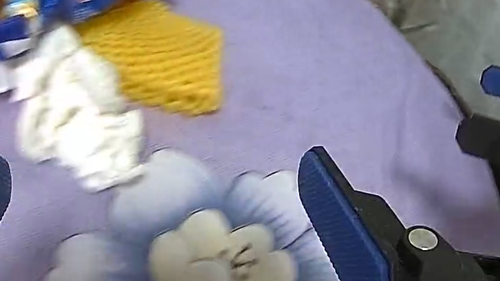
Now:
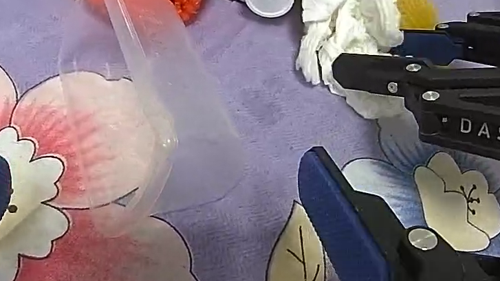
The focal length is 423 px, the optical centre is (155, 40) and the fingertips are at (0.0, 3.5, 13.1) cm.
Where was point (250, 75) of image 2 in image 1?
out of view
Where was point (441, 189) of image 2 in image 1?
[189, 257]
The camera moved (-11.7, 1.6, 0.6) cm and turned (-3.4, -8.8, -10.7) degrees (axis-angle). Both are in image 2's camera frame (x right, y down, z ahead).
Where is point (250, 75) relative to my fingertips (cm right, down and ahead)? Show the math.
In image 1: out of view, so can't triangulate
Depth ≈ 20.5 cm
Right of the camera = (x − centre x) × depth ÷ focal length = (250 − 155) × 20.5 ÷ 423 = 4.6 cm
Down from the camera = (y − centre y) × depth ÷ focal length = (75 − 40) × 20.5 ÷ 423 = 1.7 cm
From the fingertips = (right, down, depth) − fingertips = (4.6, 1.7, 20.5) − (0.0, 3.5, 13.1) = (4.6, -1.8, 7.4) cm
Is that point where the fingertips would close? no
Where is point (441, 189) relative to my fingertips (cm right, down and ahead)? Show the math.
In image 1: (189, 257)
Lens distortion: too large to triangulate
Depth ≈ 16.4 cm
Right of the camera ≈ 14.1 cm
Down from the camera ≈ 7.4 cm
From the fingertips = (right, down, depth) − fingertips = (14.1, 7.4, 16.4) − (0.0, 3.5, 13.1) = (14.1, 3.9, 3.3) cm
Is that point where the fingertips would close? no
